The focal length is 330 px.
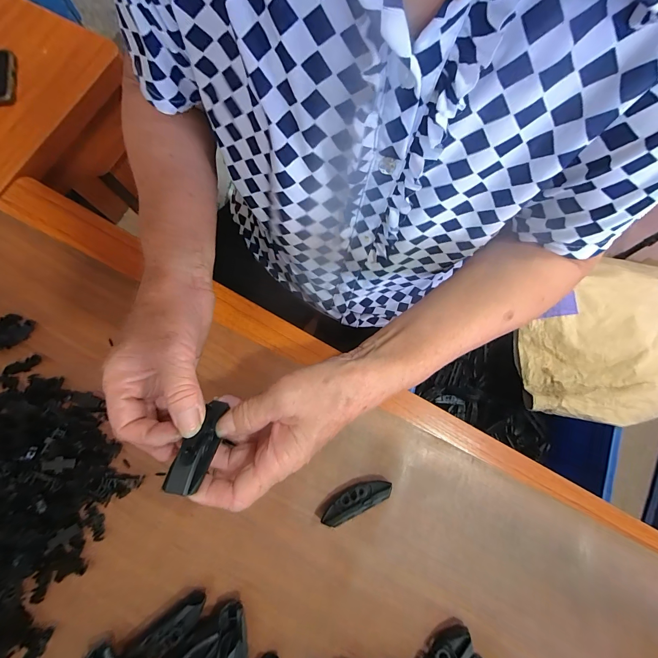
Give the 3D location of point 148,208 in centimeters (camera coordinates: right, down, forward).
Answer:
(-14.2, -9.5, 25.7)

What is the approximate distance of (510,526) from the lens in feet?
1.04

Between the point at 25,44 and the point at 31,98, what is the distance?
0.08 meters

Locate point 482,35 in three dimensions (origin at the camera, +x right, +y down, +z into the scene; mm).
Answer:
(69, -133, 148)

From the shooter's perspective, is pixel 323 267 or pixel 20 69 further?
pixel 20 69

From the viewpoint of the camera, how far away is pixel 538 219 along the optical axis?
253mm

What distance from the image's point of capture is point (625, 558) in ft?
1.01

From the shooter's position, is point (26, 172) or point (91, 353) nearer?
point (91, 353)

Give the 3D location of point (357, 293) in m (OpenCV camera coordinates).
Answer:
(0.034, -0.042, 0.387)

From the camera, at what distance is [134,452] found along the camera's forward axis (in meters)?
0.32

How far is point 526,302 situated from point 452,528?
8.86 inches

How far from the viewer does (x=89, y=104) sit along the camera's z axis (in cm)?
42.8

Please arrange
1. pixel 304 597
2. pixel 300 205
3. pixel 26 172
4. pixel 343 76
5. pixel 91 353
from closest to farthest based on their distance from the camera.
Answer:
pixel 343 76, pixel 300 205, pixel 304 597, pixel 91 353, pixel 26 172

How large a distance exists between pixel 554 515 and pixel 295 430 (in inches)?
11.47

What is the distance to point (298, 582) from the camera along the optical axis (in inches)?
12.02

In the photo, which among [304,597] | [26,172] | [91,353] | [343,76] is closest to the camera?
[343,76]

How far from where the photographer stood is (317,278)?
1.230 ft

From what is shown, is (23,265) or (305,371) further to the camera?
(23,265)

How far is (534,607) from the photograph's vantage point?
307mm

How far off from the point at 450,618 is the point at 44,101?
733 millimetres

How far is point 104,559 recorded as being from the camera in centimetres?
30.1

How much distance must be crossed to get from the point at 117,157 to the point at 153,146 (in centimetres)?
31.8

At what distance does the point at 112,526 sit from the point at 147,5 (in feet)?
1.36
